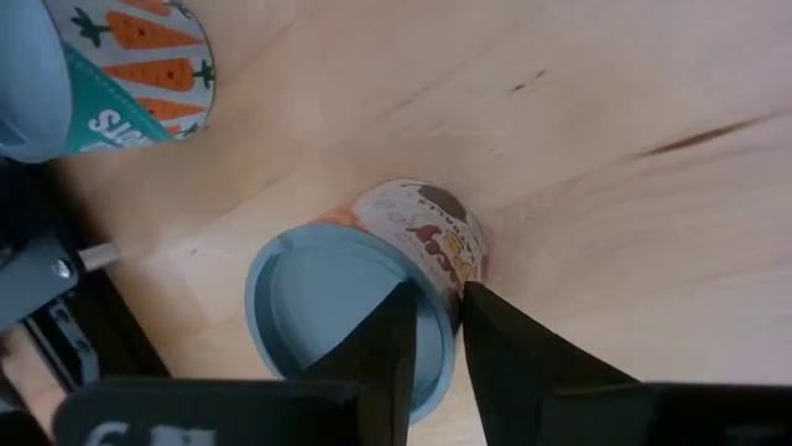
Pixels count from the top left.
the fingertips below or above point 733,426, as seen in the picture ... Above.
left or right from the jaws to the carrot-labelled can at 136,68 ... Left.
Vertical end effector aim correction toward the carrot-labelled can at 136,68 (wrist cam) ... Up.
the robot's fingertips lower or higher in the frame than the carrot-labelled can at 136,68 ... Lower.
